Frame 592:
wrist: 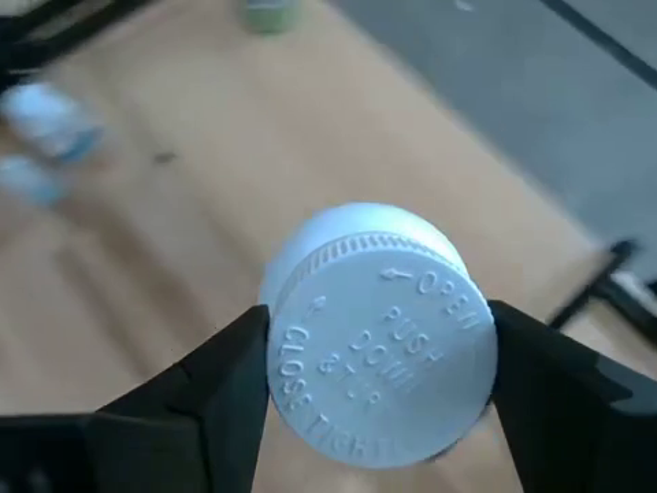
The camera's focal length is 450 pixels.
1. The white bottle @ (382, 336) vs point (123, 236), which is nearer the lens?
the white bottle @ (382, 336)
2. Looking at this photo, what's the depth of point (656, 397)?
0.060 metres
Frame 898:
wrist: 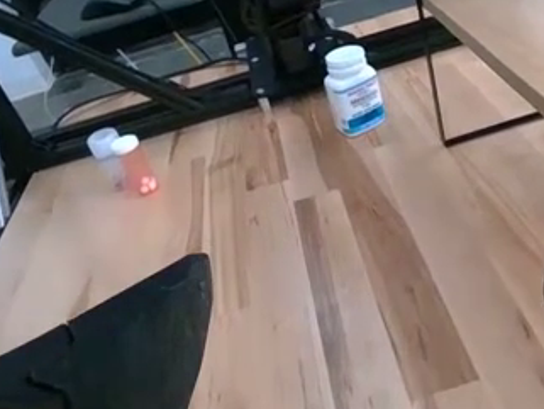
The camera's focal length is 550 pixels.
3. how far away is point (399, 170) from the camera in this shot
0.495 metres
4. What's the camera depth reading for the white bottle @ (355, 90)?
0.533 metres
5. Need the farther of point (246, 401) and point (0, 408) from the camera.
point (246, 401)
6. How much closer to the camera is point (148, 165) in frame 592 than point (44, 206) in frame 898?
0.137 metres
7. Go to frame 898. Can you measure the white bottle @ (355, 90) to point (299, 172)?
0.098 metres
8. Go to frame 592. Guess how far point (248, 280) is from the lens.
0.460 metres
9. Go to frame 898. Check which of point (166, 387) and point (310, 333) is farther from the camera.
point (310, 333)
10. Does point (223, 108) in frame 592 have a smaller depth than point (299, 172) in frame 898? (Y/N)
Y
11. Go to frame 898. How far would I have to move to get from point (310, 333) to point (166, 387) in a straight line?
0.302 metres
